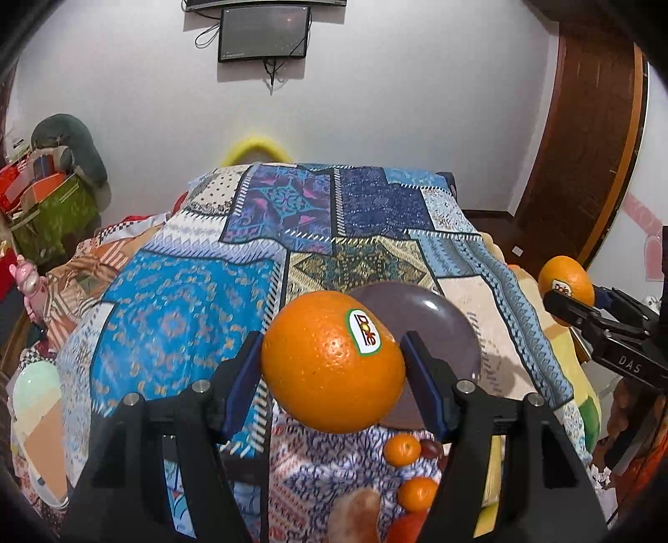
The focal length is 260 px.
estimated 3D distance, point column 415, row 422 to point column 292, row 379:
19.0 cm
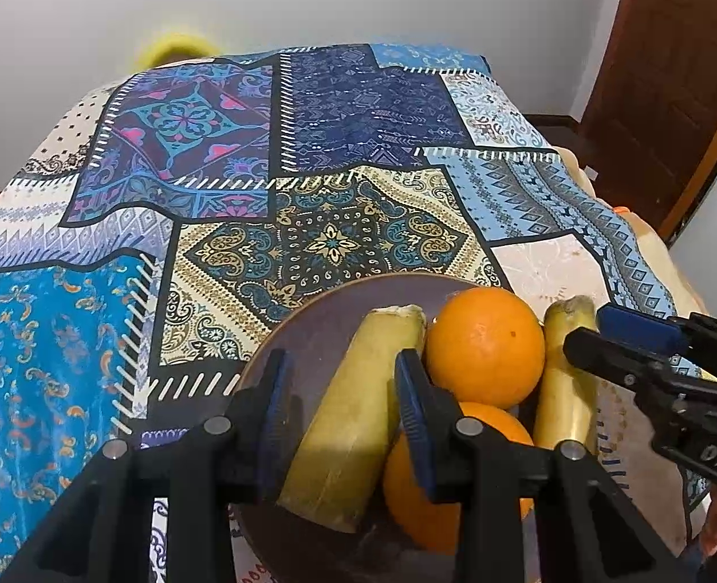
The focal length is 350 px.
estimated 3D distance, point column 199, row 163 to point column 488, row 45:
149.6 cm
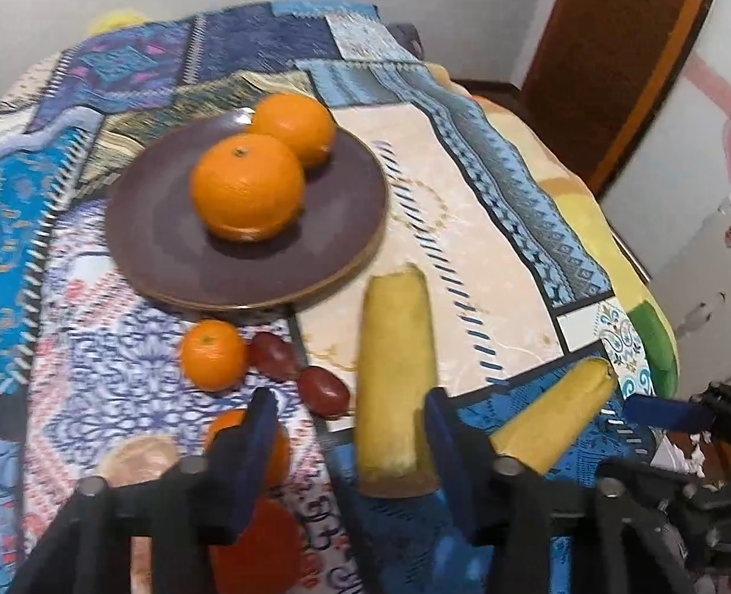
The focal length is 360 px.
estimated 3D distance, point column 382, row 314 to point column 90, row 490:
13.8 cm
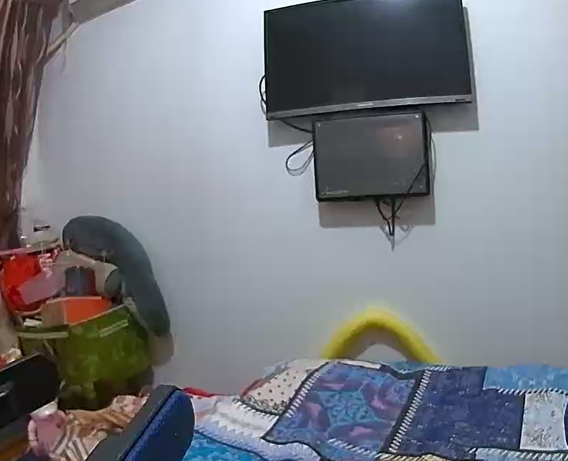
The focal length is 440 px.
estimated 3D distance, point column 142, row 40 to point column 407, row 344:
173.2 cm
